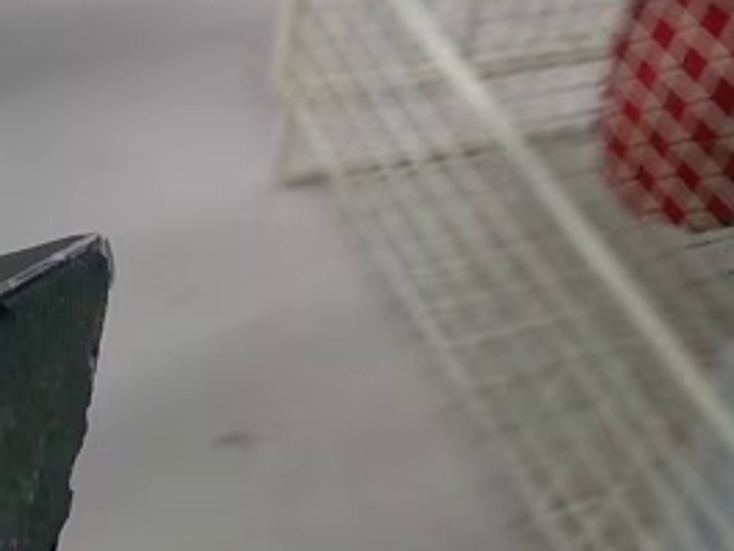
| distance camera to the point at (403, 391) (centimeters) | 30.2 |
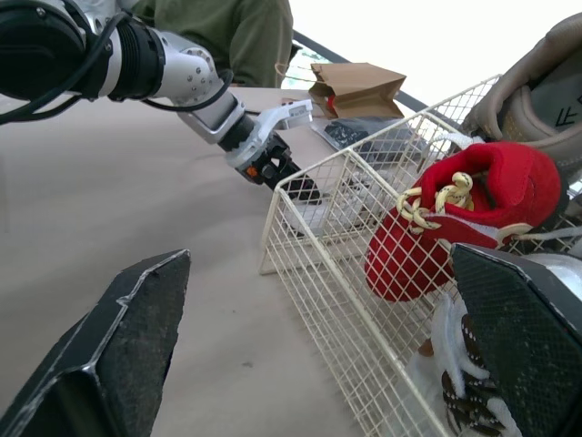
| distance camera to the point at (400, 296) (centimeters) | 29.1 |
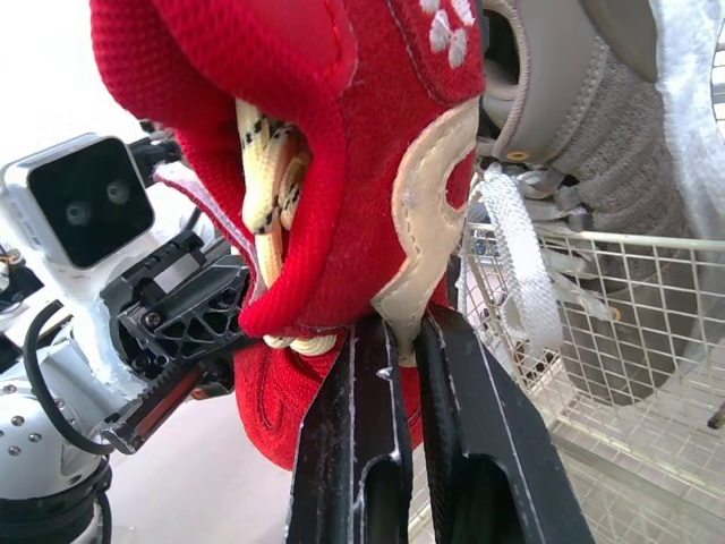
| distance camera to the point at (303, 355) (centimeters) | 10.0 |
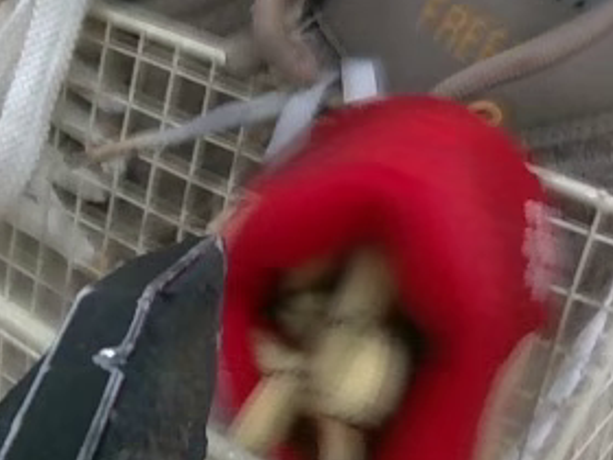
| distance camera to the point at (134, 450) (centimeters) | 7.3 |
